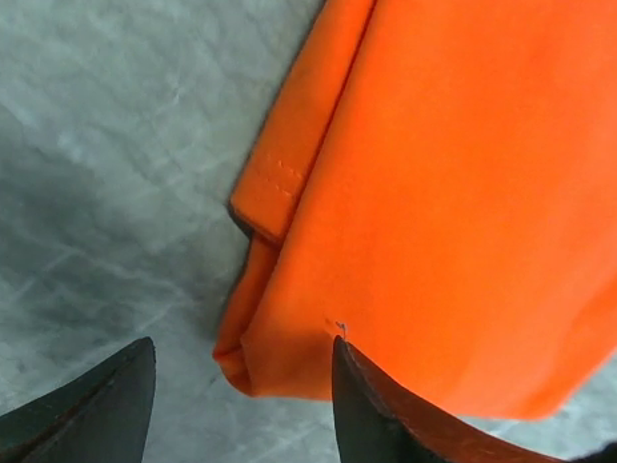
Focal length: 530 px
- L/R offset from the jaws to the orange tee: right: 6.2cm
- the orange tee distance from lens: 15.3cm
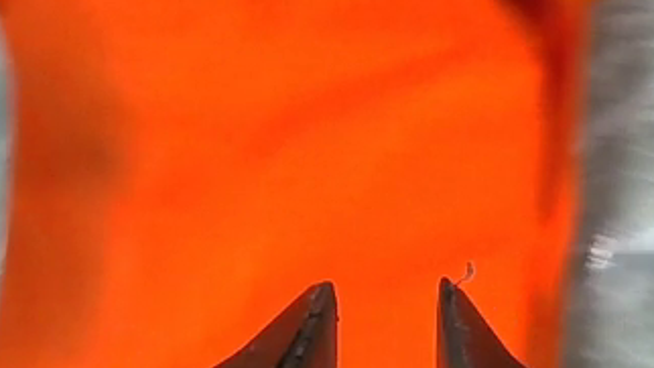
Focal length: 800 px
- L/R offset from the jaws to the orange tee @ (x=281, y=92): left: 3.2cm
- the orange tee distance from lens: 22.4cm
